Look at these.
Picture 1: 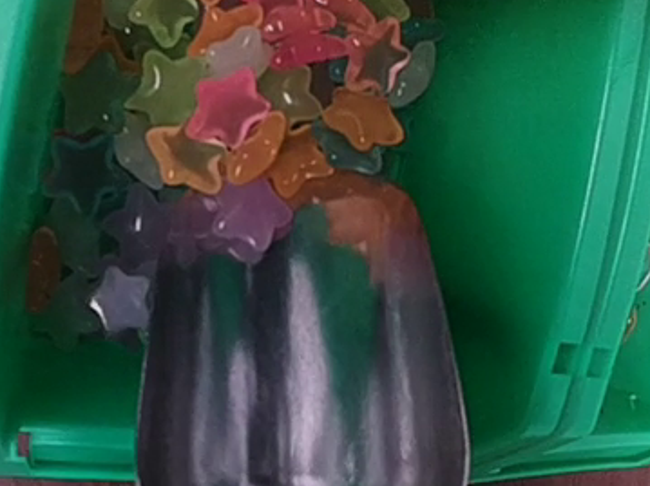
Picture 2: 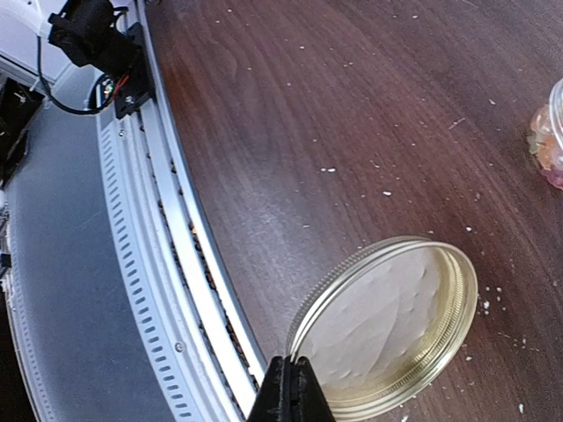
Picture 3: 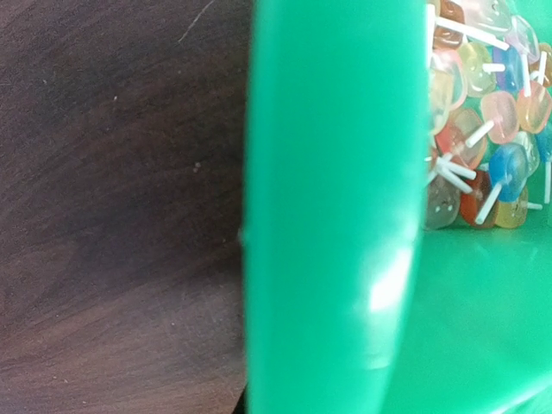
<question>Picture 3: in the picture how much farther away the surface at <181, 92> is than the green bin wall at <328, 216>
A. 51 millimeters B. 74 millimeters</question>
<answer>B. 74 millimeters</answer>
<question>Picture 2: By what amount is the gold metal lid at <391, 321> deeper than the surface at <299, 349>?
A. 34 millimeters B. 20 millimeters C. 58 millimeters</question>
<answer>B. 20 millimeters</answer>
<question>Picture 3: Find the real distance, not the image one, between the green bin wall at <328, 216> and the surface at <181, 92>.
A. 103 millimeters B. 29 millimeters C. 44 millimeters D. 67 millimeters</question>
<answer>A. 103 millimeters</answer>
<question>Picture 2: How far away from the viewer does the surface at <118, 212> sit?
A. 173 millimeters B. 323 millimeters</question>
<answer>B. 323 millimeters</answer>
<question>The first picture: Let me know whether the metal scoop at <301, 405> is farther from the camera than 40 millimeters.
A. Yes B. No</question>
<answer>A. Yes</answer>
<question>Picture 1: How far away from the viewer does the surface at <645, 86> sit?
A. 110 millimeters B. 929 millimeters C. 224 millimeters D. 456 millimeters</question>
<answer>A. 110 millimeters</answer>
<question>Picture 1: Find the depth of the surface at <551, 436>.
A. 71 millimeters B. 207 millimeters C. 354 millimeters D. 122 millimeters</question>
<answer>D. 122 millimeters</answer>
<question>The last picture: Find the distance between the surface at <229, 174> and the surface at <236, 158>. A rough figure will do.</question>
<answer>8 millimeters</answer>
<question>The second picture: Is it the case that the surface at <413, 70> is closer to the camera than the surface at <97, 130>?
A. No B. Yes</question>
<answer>B. Yes</answer>
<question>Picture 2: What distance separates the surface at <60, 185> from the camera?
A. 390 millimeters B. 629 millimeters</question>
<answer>A. 390 millimeters</answer>
